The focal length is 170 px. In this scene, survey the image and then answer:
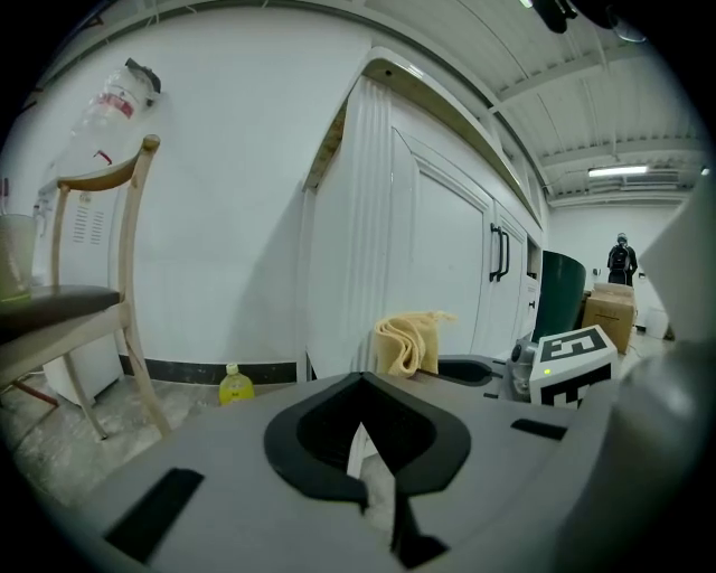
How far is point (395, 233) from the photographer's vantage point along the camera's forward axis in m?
0.18

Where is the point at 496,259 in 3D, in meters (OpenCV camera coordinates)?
(0.300, -0.063, 0.307)

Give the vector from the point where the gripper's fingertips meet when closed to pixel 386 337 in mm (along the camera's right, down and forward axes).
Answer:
(18, -7, 42)

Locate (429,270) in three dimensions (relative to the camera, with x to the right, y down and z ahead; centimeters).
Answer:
(9.6, -2.4, 22.0)

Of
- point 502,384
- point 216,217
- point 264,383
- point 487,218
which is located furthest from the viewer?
point 264,383

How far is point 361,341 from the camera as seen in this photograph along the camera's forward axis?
177 mm

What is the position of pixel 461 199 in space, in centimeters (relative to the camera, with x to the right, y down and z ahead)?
(17.7, -15.2, 24.5)

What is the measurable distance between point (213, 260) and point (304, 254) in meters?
0.33

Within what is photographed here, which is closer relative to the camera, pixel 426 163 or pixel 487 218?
pixel 426 163

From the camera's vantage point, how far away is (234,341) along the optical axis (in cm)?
52.1

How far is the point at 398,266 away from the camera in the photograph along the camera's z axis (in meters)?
0.19

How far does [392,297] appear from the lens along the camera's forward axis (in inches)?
7.52

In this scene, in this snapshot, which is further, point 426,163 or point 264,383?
point 264,383

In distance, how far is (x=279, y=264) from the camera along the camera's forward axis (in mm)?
566

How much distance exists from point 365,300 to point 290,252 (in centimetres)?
49.5

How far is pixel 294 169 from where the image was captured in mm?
550

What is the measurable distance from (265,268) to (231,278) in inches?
5.06

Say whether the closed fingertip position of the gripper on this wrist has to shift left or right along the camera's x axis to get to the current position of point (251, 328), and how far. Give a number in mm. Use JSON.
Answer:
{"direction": "left", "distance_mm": 397}

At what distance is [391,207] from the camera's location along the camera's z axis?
17.9 centimetres

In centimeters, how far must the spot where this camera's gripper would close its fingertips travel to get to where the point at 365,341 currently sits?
6.9

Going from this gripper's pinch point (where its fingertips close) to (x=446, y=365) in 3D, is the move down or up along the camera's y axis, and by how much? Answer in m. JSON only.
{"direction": "down", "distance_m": 0.037}

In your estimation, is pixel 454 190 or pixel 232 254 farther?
pixel 232 254

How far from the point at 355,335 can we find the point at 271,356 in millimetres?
564

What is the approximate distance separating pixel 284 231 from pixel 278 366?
1.688ft

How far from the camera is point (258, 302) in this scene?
0.55m

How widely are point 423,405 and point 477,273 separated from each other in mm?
301

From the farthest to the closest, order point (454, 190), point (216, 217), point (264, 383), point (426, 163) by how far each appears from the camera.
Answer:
1. point (264, 383)
2. point (216, 217)
3. point (454, 190)
4. point (426, 163)
